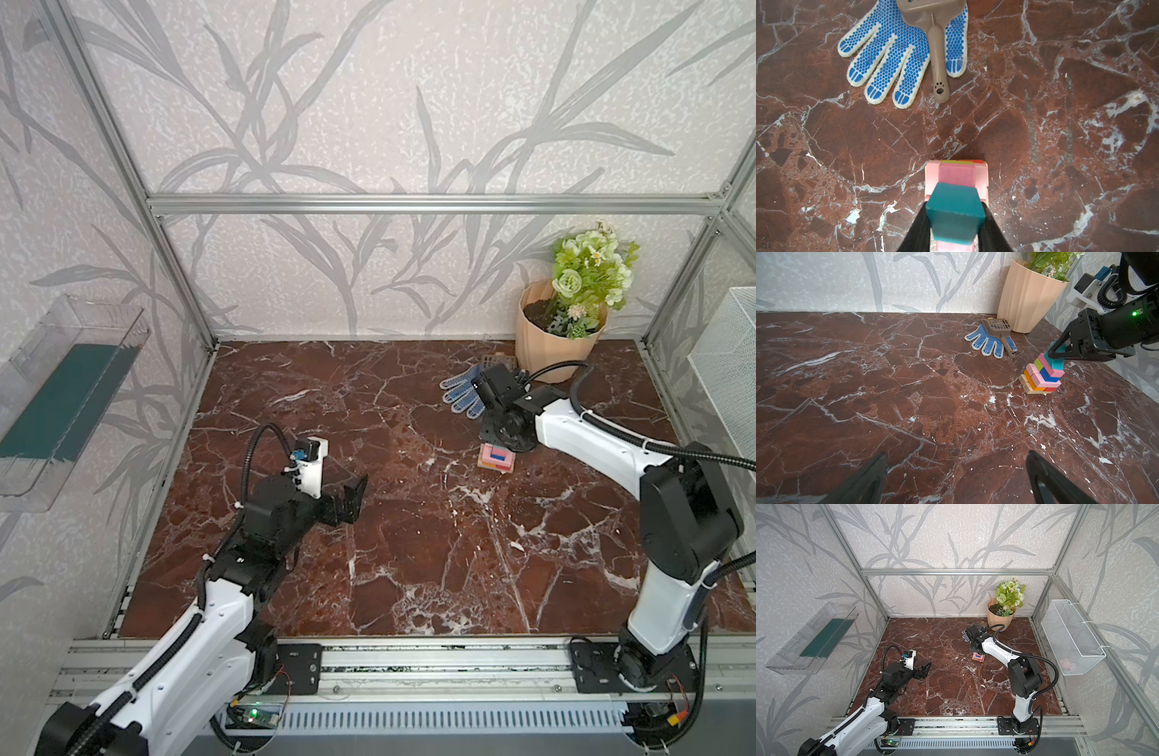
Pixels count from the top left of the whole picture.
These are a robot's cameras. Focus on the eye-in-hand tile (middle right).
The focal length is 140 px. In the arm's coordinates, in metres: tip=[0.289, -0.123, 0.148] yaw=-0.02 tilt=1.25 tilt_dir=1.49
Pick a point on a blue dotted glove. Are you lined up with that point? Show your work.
Blue dotted glove: pixel (990, 344)
Spot straight below the gripper: (934, 493)
Offset right in the picture ~ 0.138 m
Offset up in the picture ~ 0.355 m
Picture right, in the arm's axes = (cos(yaw), sin(yaw)) = (cos(-0.02), sin(-0.02)) = (1.000, -0.020)
Picture up, in the arm's axes = (-sin(yaw), cos(yaw)) = (0.020, 1.000)
Move = offset right * picture right + offset up * picture up = 0.138 * (1.000, -0.020) + 0.355 * (0.020, 1.000) = (0.145, 0.352) m
Goal = tip + move = (0.289, -0.123) + (0.145, 0.352) = (0.434, 0.229) m
Distance to move = sqrt(0.145**2 + 0.352**2) = 0.381 m
Lined up (within 0.02 m)? 0.381 >= 0.02, so no
